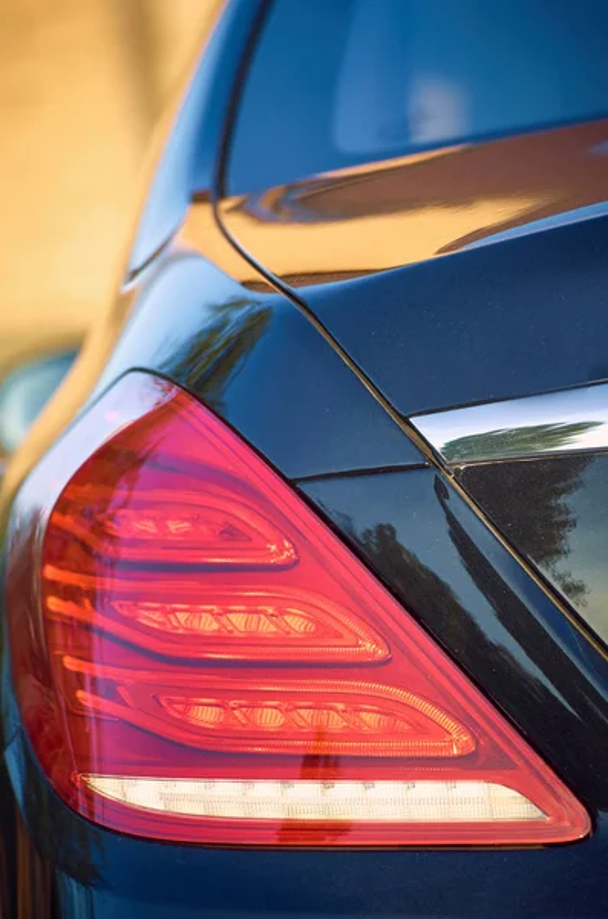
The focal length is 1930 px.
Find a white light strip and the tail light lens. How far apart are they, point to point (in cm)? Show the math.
White light strip: pixel (320, 798), depth ≈ 132.1 cm
Tail light lens: pixel (242, 659), depth ≈ 134.0 cm
Offset across the image ≈ 10.8 cm
Depth offset = 134.0 - 132.1 = 1.9 cm
Distance = √(offset across the image² + depth offset²) = √(10.8² + 1.9²) = 11.0 cm
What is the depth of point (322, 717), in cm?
132.7
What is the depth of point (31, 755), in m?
1.421
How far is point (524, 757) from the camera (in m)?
1.304
